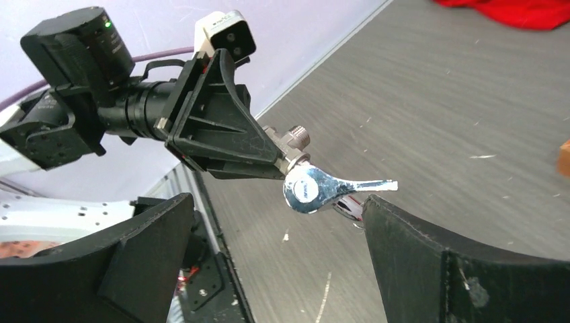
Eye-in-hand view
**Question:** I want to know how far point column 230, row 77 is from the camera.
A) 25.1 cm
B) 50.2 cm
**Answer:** A

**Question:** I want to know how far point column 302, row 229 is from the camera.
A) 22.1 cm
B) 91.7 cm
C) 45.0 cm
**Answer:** C

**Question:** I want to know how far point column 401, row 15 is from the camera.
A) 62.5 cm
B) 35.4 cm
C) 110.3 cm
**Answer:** A

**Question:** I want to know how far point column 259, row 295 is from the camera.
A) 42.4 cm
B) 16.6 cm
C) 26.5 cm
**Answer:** A

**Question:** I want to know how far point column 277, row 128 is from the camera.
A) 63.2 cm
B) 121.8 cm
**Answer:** A

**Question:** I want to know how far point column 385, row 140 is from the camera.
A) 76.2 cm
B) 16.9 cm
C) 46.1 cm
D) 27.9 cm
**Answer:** C

